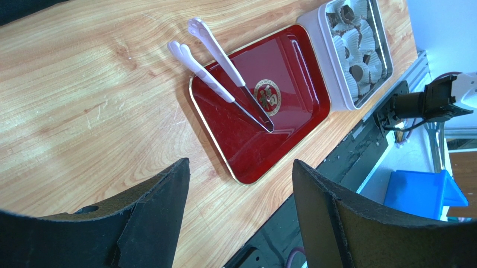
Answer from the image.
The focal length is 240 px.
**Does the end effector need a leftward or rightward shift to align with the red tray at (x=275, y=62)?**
right

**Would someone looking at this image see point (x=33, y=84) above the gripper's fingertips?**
yes

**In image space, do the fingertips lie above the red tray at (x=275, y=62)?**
no

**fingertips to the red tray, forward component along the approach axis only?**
about 248 mm

